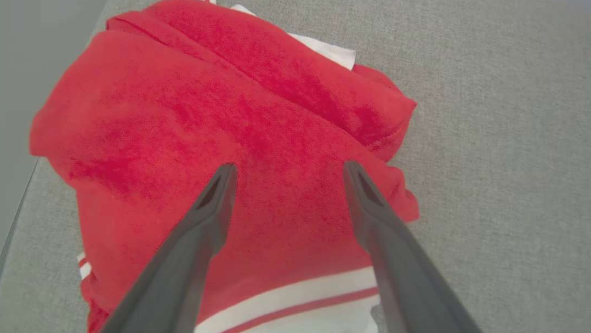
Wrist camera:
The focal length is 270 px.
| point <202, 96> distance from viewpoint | 5.7 inches |
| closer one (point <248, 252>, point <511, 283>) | Point <248, 252> |
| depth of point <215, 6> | 6.6 inches |
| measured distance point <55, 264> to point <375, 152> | 9.1 inches |
